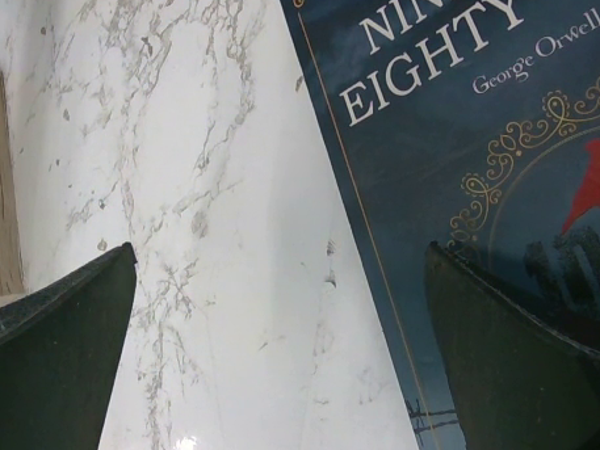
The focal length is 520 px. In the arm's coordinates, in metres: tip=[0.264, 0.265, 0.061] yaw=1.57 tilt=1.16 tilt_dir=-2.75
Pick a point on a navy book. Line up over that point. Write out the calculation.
Navy book: at (500, 30)
Going straight down, the gripper lands at: (352, 260)
Offset right in the image ≈ 0.057 m
Offset up in the image ≈ 0.063 m
Image right, in the arm's axes = (cos(yaw), sin(yaw)) = (cos(1.57), sin(1.57)) = (0.001, 1.000)
Image up, in the arm's axes = (-sin(yaw), cos(yaw)) = (-1.000, 0.001)
Move = offset right * image right + offset up * image up = 0.057 * (0.001, 1.000) + 0.063 * (-1.000, 0.001) = (-0.063, 0.057) m
Target = tip + move = (0.264, 0.265) + (-0.063, 0.057) = (0.201, 0.322) m
Distance to move = sqrt((-0.063)^2 + 0.057^2) = 0.085 m
Already lined up (within 0.02 m)? 0.085 >= 0.02, so no
